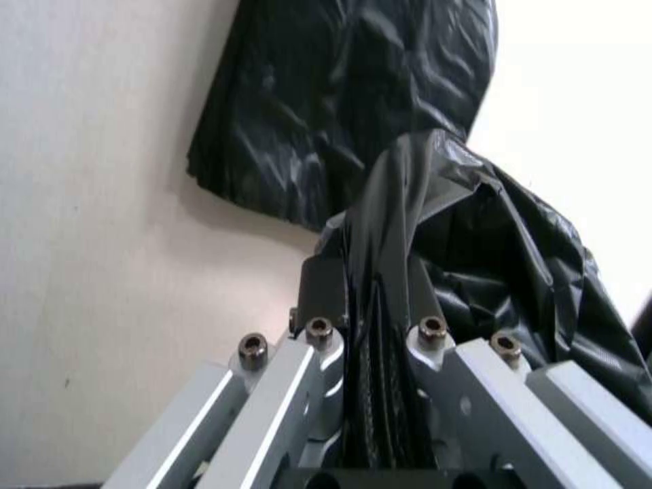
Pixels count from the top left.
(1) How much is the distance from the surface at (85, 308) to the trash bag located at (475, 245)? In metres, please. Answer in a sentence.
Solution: The real-world distance between the surface at (85, 308) and the trash bag located at (475, 245) is approximately 0.375 m.
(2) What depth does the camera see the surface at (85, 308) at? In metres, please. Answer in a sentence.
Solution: The surface at (85, 308) has a depth from the camera of 0.345 m.
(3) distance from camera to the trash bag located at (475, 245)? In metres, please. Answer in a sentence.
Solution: The trash bag located at (475, 245) lies at roughly 0.173 m from the camera.
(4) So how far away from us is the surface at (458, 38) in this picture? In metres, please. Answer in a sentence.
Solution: Relative to the camera, the surface at (458, 38) sits at a depth of 0.385 m.
